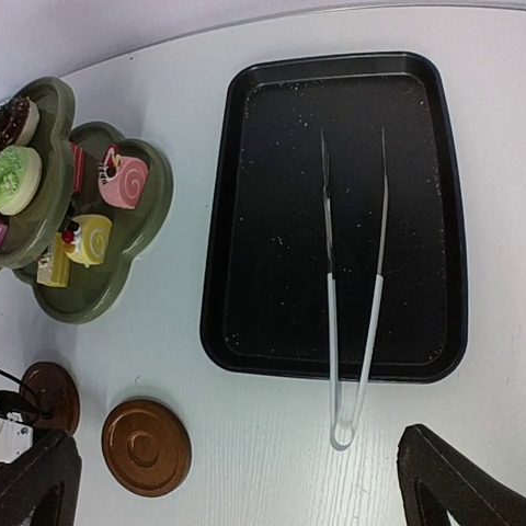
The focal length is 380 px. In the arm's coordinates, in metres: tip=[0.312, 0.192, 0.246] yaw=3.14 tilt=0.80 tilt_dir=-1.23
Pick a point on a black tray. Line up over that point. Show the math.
Black tray: pixel (264, 301)
Spot straight below the gripper: (330, 391)
Gap right in the picture ≈ -0.059 m
Gap up in the picture ≈ 0.088 m
Picture right, in the arm's axes = (cos(yaw), sin(yaw)) = (cos(3.14), sin(3.14)) = (-1.000, 0.002)
Picture up, in the arm's axes = (-sin(yaw), cos(yaw)) = (-0.002, -1.000)
Move = gap right · picture right + gap up · picture up = -0.059 · (-1.000, 0.002) + 0.088 · (-0.002, -1.000) = (0.059, -0.088) m
Goal = tip + move = (0.312, 0.192) + (0.059, -0.088) = (0.371, 0.104) m
Length of the move = √(0.059² + (-0.088)²) = 0.106 m
Lined up already (within 0.02 m)? 0.106 ≥ 0.02, so no
